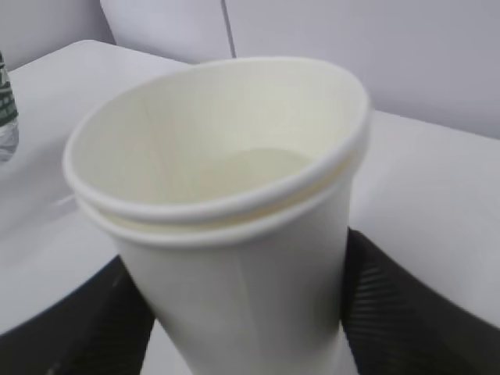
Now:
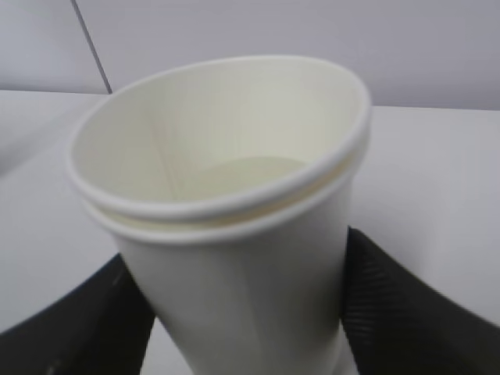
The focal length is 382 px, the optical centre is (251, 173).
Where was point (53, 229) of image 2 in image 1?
hidden
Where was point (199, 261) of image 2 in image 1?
moved
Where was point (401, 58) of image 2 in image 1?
out of view
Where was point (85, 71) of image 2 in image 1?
[216, 49]
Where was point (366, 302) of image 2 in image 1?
on the gripper
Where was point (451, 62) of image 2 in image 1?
out of view
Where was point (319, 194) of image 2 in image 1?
moved
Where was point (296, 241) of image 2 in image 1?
moved
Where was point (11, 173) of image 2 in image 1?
hidden
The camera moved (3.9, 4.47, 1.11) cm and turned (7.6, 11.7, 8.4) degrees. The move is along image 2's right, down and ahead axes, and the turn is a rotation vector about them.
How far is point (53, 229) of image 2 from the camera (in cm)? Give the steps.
Match in image 1: hidden, so can't triangulate
Depth by eye ≈ 23.7 cm
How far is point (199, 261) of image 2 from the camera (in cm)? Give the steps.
Match in image 1: it moved, so can't triangulate
Depth by eye ≈ 7.1 cm
